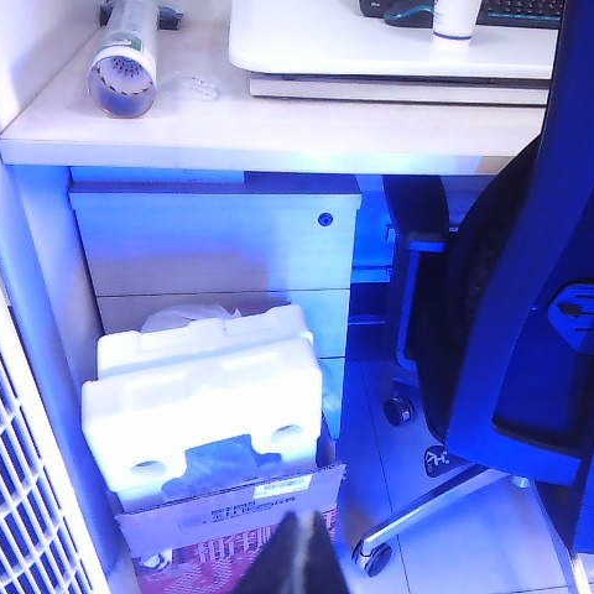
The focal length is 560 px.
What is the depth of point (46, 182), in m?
0.652
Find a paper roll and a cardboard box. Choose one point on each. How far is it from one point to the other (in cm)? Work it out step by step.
Paper roll: at (129, 56), depth ≈ 57.7 cm
Cardboard box: at (220, 521), depth ≈ 77.8 cm
Offset across the image ≈ 55.7 cm
Depth offset = 77.8 − 57.7 = 20.1 cm
Straight-line distance = √(offset across the image² + depth offset²) = √(55.7² + 20.1²) = 59.2 cm
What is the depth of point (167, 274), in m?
0.848
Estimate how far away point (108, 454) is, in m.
0.632
